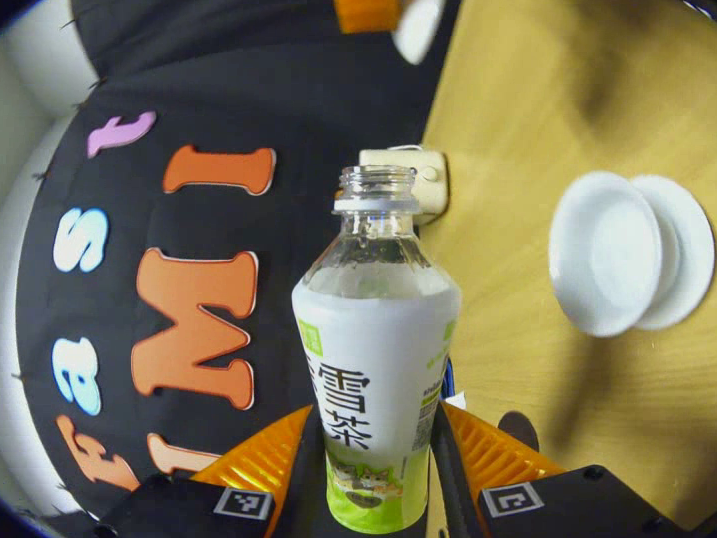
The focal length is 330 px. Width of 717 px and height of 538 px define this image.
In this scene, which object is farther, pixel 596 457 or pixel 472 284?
pixel 472 284

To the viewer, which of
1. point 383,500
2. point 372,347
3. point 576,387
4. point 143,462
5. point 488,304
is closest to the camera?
point 372,347

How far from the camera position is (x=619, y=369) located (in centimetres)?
13.9

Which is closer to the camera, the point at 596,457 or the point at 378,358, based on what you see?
the point at 378,358

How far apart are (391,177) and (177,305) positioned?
64.7 centimetres

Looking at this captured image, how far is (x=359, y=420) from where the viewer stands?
3.71 inches

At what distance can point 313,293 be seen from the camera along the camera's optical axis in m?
0.089

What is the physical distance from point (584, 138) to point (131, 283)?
827mm

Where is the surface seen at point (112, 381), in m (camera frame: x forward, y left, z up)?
(0.553, 0.595, -0.302)

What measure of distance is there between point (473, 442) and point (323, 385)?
0.196 feet

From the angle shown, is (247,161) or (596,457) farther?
(247,161)

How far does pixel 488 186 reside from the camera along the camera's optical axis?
37.3 cm

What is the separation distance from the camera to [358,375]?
0.287ft

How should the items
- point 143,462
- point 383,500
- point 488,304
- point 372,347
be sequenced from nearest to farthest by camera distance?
1. point 372,347
2. point 383,500
3. point 488,304
4. point 143,462

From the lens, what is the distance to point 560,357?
0.690 ft

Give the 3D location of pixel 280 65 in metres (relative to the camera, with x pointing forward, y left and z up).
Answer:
(0.666, 0.212, 0.609)

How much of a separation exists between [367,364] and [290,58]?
35.38 inches

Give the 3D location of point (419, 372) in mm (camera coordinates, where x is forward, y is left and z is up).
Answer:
(89, -18, -35)

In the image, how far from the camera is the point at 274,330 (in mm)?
606

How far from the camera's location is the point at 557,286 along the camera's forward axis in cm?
15.2

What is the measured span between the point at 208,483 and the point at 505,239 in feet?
1.165

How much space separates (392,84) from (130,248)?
76.9 cm

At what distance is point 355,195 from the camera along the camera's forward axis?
0.314 ft
